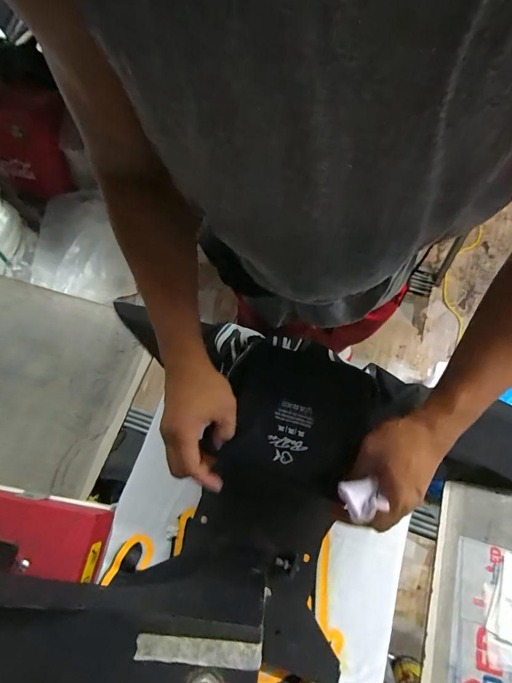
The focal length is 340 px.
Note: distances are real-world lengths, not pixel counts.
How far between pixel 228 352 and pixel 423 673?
489 mm

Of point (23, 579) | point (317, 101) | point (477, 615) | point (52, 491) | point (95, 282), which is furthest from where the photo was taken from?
point (95, 282)

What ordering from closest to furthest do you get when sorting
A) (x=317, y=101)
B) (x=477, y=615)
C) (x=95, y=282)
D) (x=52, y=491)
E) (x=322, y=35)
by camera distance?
(x=322, y=35) < (x=317, y=101) < (x=477, y=615) < (x=52, y=491) < (x=95, y=282)

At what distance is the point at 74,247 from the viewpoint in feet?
4.636

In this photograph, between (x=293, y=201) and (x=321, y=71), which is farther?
(x=293, y=201)

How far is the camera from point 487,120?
0.658ft

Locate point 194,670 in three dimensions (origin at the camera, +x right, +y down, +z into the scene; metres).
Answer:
(-0.035, 0.191, 0.187)

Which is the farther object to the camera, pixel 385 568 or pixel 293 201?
pixel 385 568

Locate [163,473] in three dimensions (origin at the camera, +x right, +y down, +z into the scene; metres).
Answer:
(-0.140, 0.204, 0.517)

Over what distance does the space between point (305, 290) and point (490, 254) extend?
148.1 cm

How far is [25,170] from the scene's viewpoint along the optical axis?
1.676m

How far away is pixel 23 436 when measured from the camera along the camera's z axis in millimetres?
544

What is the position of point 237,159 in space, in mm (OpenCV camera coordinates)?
(-12, -132, 261)

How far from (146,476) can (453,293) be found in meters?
1.469

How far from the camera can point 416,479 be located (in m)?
0.313

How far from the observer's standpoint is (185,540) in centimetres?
46.1

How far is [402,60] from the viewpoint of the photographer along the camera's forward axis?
0.616 ft

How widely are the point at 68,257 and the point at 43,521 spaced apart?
4.313 feet

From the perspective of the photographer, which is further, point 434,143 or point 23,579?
point 23,579

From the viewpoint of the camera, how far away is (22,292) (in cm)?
66.1

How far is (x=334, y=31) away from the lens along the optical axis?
0.598 feet

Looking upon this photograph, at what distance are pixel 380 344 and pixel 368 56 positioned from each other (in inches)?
52.85

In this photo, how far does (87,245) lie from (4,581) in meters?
1.357
